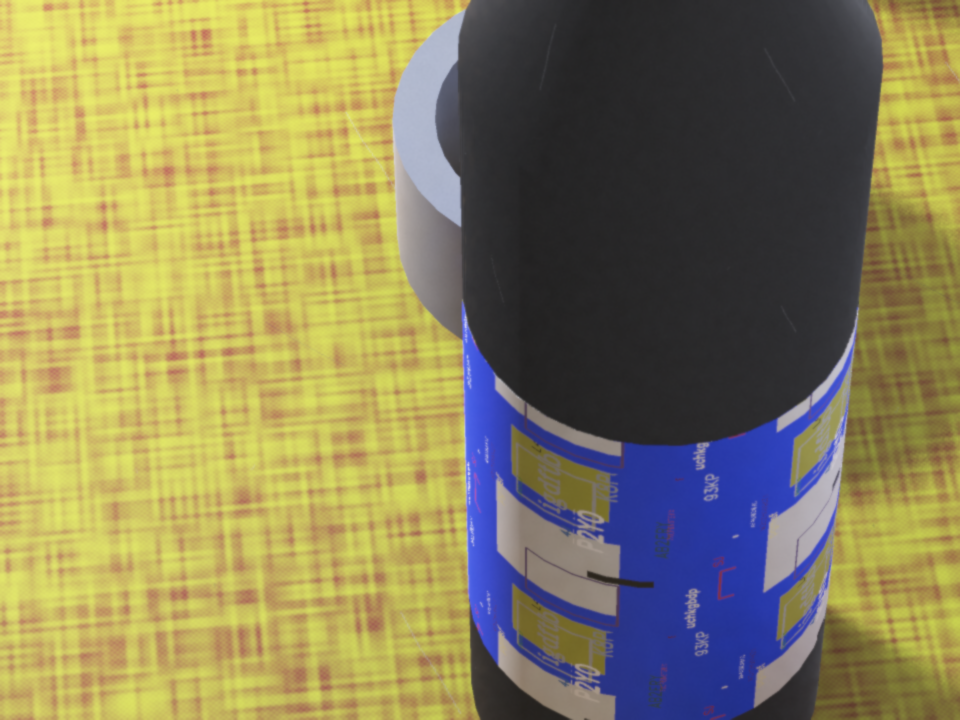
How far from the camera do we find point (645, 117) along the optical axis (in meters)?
0.779

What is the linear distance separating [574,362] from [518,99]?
0.068 m

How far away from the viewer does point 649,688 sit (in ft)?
3.027

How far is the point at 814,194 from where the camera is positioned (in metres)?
0.798

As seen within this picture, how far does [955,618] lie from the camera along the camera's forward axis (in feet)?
3.300

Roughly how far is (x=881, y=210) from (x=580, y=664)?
8.70 inches

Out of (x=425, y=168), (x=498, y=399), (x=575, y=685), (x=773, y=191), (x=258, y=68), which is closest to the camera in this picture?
(x=773, y=191)

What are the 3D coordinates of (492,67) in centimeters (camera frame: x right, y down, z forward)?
(0.3, -5.9, 79.8)

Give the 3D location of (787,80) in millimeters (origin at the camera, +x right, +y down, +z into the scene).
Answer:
(61, -56, 782)

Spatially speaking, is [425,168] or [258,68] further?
[258,68]

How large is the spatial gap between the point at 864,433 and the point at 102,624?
20.7 centimetres

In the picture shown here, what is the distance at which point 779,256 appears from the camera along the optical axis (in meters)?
0.806

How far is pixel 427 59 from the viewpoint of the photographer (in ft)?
3.482

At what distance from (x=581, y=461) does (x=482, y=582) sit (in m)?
0.085

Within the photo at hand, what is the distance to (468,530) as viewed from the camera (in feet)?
3.081

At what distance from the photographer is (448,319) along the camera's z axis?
1061 millimetres

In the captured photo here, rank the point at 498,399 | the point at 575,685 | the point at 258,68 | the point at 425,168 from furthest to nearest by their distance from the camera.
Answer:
the point at 258,68 > the point at 425,168 > the point at 575,685 > the point at 498,399

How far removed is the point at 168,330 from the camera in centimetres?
106.6

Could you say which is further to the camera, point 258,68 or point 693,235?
point 258,68

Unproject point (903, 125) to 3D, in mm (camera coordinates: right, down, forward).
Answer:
(119, -66, 1109)

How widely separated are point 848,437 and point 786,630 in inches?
4.95

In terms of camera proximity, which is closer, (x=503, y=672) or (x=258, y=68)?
(x=503, y=672)

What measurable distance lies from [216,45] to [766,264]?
0.358 m
